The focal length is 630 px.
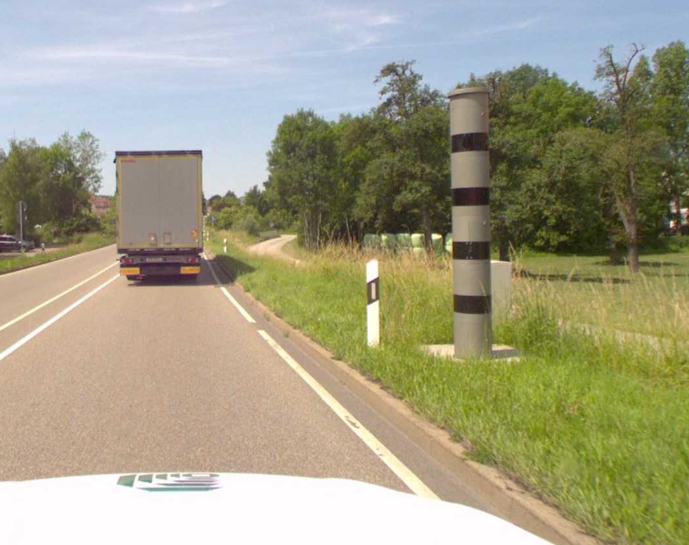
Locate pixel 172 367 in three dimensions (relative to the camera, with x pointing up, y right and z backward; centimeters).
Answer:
(-109, -199, -701)

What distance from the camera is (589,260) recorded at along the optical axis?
204ft

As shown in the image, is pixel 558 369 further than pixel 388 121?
No

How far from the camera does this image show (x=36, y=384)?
597 centimetres

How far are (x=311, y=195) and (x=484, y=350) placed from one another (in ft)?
161

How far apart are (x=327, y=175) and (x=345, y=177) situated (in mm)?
7618

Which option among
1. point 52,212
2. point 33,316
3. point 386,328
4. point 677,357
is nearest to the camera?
point 677,357

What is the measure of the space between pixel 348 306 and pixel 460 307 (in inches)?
117

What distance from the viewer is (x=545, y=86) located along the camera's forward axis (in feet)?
225

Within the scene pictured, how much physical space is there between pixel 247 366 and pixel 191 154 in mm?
11425

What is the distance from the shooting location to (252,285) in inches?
608

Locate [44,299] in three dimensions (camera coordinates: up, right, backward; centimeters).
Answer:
(-69, -717, -1386)

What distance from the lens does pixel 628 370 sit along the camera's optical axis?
275 inches

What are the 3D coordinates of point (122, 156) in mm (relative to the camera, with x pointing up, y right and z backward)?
(3231, -6289, -16835)

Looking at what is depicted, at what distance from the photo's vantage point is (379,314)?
821cm

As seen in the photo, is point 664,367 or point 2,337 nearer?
point 664,367

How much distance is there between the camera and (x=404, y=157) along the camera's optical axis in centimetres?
4616

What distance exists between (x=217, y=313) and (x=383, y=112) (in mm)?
38797

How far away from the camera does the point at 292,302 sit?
37.7ft

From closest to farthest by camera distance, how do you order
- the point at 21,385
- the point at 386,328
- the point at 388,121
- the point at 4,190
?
the point at 21,385
the point at 386,328
the point at 388,121
the point at 4,190

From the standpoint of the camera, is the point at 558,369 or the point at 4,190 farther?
the point at 4,190

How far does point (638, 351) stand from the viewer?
7088 mm

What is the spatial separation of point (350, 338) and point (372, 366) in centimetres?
104
